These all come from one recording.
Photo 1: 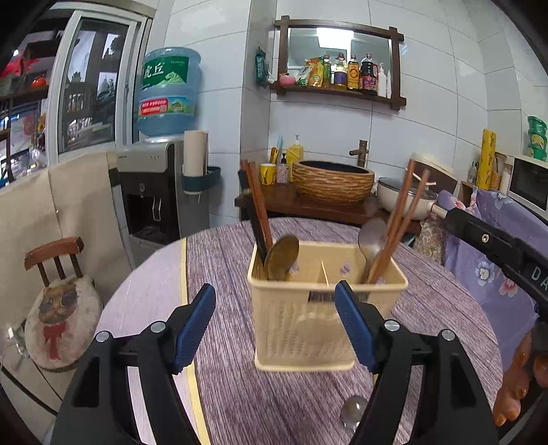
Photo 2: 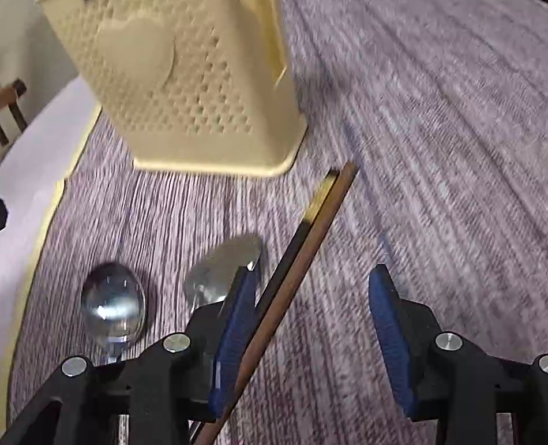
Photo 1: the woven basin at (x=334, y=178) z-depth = 0.760 metres
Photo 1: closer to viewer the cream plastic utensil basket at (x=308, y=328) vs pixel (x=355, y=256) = the cream plastic utensil basket at (x=308, y=328)
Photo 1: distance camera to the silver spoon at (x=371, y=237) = 0.200 metres
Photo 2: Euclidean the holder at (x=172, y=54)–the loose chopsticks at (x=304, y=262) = 0.126 metres
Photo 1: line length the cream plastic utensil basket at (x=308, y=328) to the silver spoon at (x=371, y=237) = 0.110 metres
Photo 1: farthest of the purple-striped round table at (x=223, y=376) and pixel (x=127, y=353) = the purple-striped round table at (x=223, y=376)
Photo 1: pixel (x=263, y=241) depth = 0.203 metres
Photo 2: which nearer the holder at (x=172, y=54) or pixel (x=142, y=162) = the holder at (x=172, y=54)
